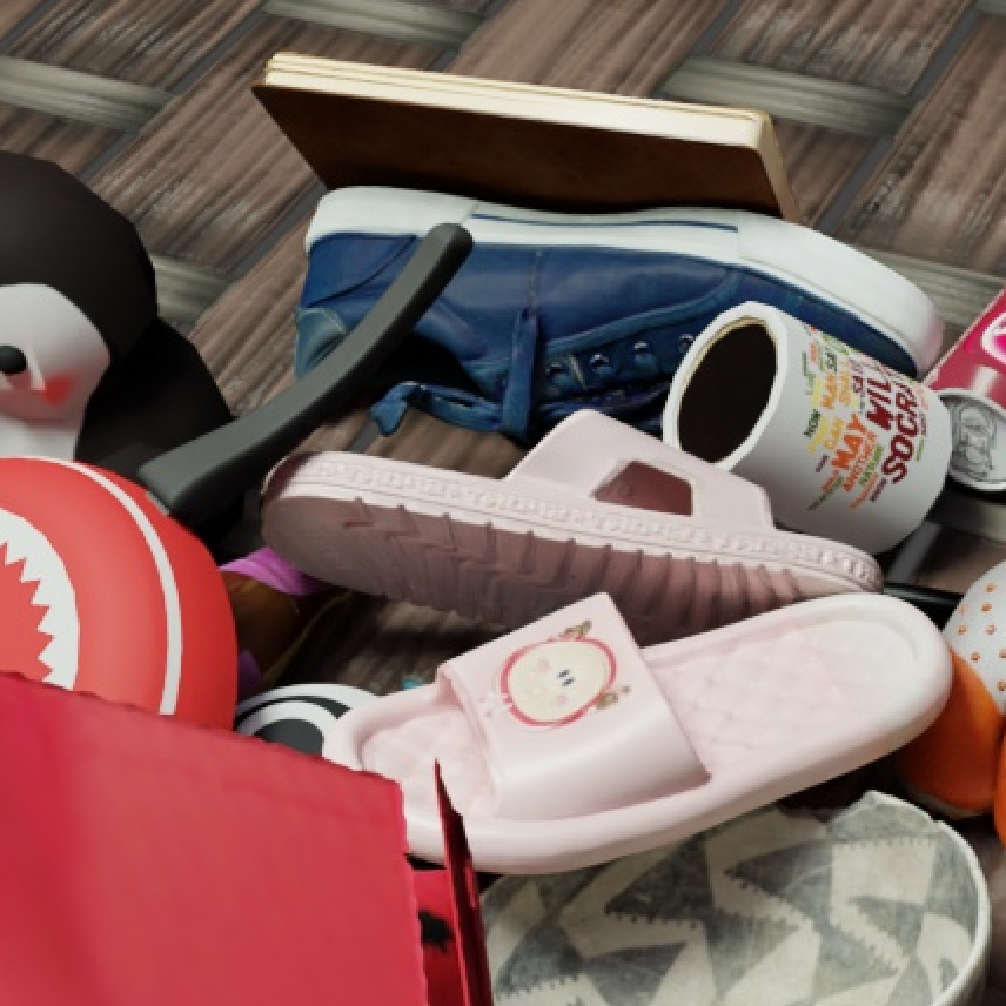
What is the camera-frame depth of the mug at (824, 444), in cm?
87.0
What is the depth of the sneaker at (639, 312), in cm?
93.1
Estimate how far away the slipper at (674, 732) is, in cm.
74.5
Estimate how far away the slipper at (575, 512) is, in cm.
83.2
